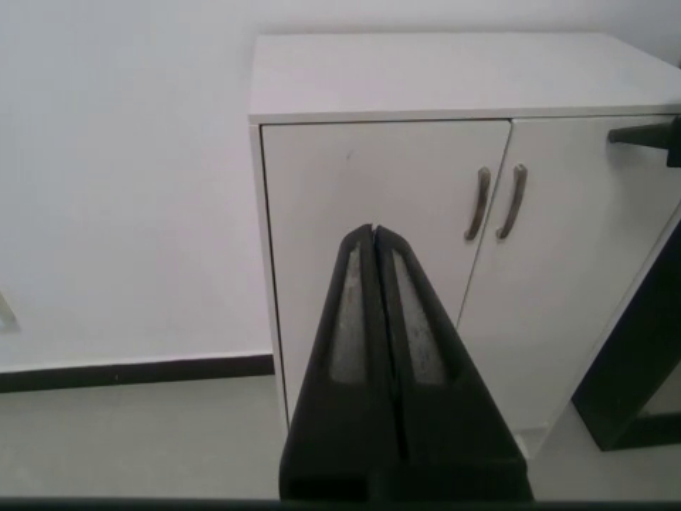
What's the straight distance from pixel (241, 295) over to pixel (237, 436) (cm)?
29.0 cm.

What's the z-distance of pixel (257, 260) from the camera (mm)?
832 mm.

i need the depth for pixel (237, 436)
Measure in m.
0.929 m.

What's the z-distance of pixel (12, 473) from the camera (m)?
0.867 m.

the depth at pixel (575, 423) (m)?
0.973 m.

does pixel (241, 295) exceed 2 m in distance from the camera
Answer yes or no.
No.

